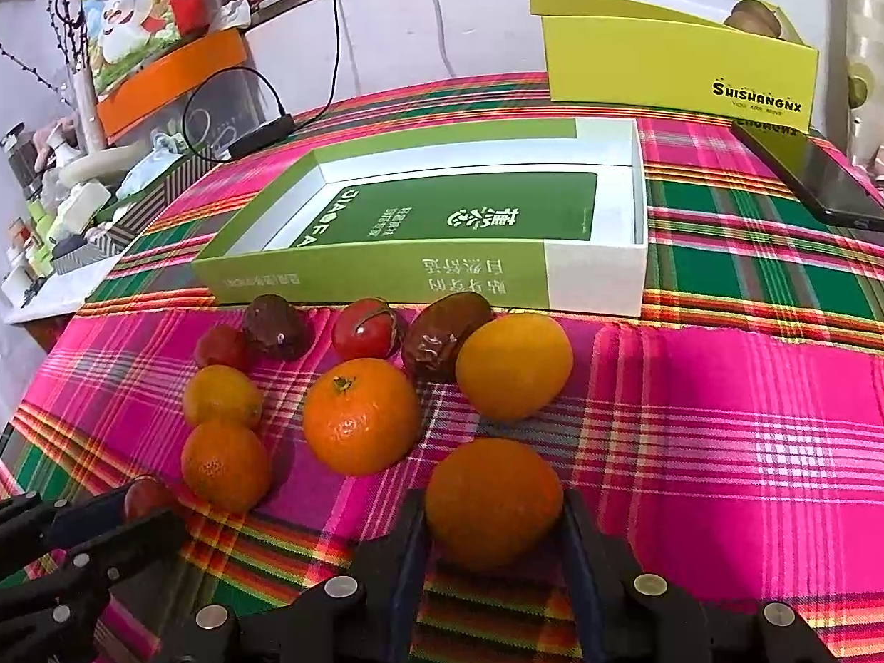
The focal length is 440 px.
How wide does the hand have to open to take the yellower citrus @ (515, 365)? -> About 3.8 cm
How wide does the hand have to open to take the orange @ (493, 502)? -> About 3.3 cm
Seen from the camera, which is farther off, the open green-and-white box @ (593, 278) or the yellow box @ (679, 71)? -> The yellow box
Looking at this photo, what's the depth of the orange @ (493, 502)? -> About 10.0 cm
